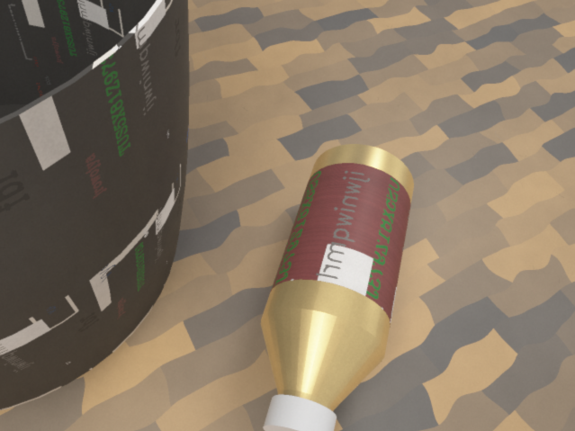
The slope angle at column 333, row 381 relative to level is 41 deg.
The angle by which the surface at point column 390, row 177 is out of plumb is 69 deg.
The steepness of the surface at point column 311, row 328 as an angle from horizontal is 35 deg.
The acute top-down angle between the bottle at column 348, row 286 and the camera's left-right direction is 74 deg.
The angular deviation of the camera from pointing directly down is 35 deg.
